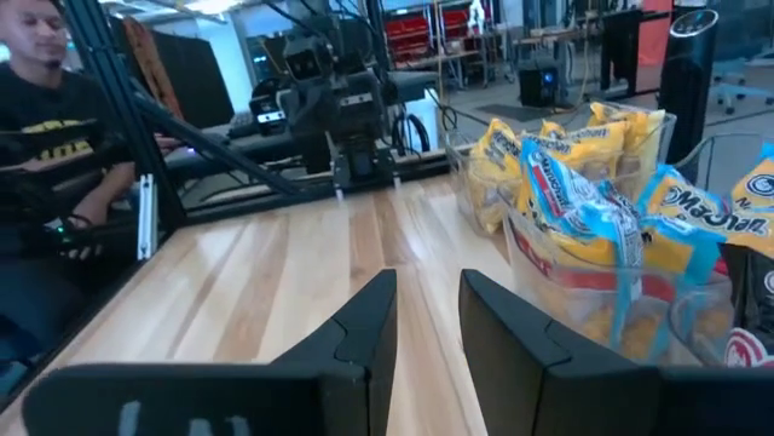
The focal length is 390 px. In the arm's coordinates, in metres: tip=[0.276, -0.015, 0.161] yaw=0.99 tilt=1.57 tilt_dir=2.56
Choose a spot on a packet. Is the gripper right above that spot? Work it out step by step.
Packet: at (747, 353)
Going straight down, the gripper lands: below the image
Gap right in the image ≈ 0.107 m
Gap up in the image ≈ 0.019 m
Image right, in the arm's axes = (cos(yaw), sin(yaw)) = (cos(0.99), sin(0.99)) = (0.549, 0.836)
Image up, in the arm's axes = (-sin(yaw), cos(yaw)) = (-0.836, 0.549)
Move = gap right × image right + gap up × image up = 0.107 × (0.549, 0.836) + 0.019 × (-0.836, 0.549) = (0.043, 0.100) m
Target = tip + move = (0.276, -0.015) + (0.043, 0.100) = (0.319, 0.085) m
Distance to move = √(0.043² + 0.100²) = 0.109 m
Lined up (within 0.02 m)? 0.109 ≥ 0.02, so no
